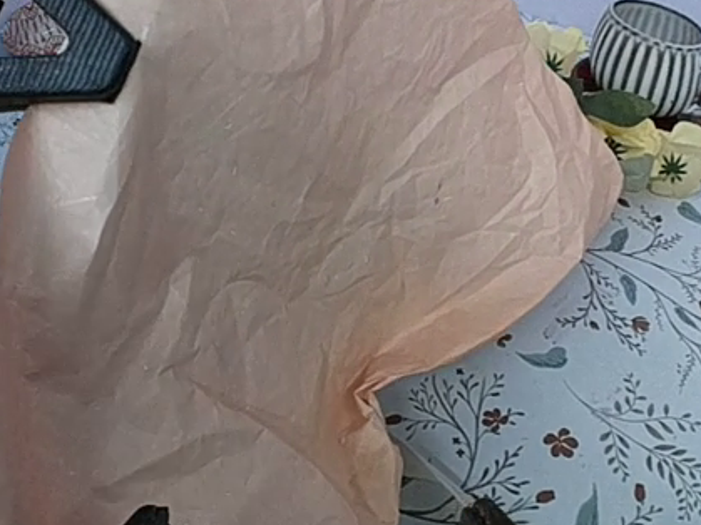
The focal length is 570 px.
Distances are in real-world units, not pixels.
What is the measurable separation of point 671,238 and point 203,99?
33.0 centimetres

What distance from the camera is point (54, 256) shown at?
4.69 inches

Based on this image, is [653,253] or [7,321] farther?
[653,253]

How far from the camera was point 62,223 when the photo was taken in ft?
0.389

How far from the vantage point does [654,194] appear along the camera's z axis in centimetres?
37.2

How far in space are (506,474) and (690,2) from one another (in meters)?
0.466

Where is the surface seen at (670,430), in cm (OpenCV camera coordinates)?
(16.6, 8.7, 25.6)

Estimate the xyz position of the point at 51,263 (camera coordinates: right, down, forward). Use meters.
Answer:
(-0.069, 0.001, 0.119)

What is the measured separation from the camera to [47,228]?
0.118 m

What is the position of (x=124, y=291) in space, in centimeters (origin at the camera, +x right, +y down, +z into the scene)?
(-5.6, 0.8, 13.4)

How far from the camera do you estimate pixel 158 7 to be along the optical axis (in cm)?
12.0

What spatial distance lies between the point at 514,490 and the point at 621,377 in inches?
3.53

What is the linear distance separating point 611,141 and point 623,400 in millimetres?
155

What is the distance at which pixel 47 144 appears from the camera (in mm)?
116

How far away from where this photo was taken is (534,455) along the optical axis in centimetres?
25.4

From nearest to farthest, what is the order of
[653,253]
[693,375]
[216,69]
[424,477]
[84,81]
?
[84,81]
[216,69]
[424,477]
[693,375]
[653,253]

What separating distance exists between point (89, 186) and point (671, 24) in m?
0.472

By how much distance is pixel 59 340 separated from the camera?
0.125 m

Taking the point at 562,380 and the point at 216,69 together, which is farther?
the point at 562,380

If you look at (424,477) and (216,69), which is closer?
(216,69)

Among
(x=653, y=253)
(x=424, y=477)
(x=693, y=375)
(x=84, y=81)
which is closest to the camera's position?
(x=84, y=81)

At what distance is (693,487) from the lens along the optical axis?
0.769 ft

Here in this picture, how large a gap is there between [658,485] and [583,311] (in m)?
0.109
